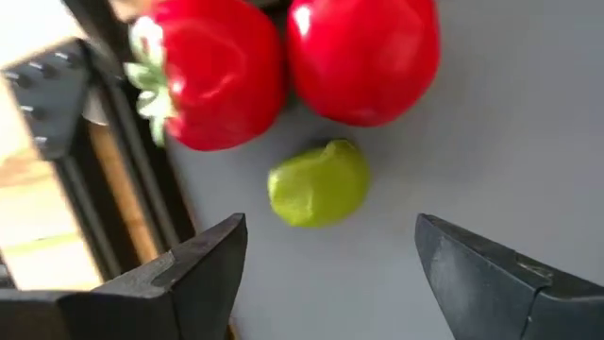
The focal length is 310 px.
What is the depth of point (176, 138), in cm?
13.5
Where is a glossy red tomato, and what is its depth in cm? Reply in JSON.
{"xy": [363, 50], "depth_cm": 11.1}
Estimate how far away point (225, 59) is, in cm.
11.8
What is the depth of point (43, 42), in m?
0.192
